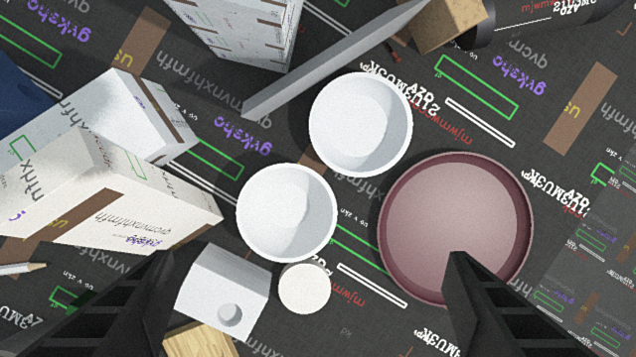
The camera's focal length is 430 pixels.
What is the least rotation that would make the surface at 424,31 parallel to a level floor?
90 deg
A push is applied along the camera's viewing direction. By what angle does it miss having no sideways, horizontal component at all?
7 deg
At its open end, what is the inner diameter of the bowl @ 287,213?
8 centimetres
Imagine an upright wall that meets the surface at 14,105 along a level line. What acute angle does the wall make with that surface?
0 deg
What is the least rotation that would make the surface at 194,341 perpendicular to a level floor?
90 deg
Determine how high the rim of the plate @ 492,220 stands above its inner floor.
1 centimetre
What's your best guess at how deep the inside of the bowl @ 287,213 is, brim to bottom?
4 centimetres
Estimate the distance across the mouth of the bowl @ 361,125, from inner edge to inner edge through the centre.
8 centimetres
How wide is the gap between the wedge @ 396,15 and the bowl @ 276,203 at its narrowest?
4 centimetres
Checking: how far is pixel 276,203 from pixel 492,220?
21 centimetres
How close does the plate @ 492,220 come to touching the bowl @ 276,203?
5 centimetres
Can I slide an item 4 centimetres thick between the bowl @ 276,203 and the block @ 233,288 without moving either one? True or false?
false
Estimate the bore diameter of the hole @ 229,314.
2 centimetres
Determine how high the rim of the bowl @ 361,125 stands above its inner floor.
3 centimetres
